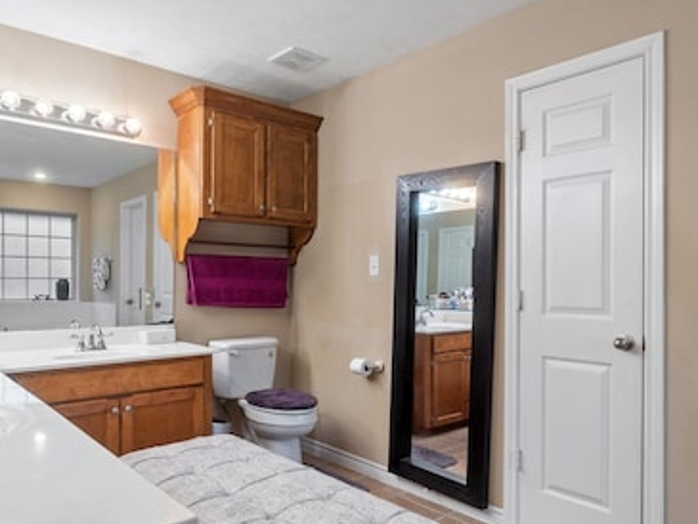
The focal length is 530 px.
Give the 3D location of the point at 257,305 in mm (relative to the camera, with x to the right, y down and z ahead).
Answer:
(-603, 285, 3421)

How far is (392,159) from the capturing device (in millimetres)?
3041

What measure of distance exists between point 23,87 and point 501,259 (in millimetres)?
2508

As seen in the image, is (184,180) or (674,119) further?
(184,180)

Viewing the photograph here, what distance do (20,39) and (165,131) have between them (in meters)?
0.82

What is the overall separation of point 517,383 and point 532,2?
169 cm

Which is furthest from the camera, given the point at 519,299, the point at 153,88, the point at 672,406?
the point at 153,88

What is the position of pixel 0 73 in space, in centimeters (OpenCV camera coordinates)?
(-172, -92, 259)

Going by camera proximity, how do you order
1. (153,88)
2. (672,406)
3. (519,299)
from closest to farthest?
(672,406) → (519,299) → (153,88)

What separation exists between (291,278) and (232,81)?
1.31 m

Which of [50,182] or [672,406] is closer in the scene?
[672,406]

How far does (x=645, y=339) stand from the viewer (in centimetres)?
208

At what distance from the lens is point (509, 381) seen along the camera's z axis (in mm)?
2433

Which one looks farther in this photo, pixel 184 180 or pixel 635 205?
pixel 184 180

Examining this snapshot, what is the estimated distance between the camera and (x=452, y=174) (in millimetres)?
2705

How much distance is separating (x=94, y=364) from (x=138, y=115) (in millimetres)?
1479

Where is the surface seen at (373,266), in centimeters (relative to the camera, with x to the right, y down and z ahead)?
(14, 3, 310)

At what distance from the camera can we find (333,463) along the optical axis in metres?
3.27

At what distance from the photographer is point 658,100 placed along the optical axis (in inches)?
81.7

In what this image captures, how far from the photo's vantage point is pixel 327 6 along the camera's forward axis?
2490 mm

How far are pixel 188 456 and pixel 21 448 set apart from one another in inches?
34.8

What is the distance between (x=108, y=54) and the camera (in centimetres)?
293

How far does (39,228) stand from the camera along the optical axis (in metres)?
2.70
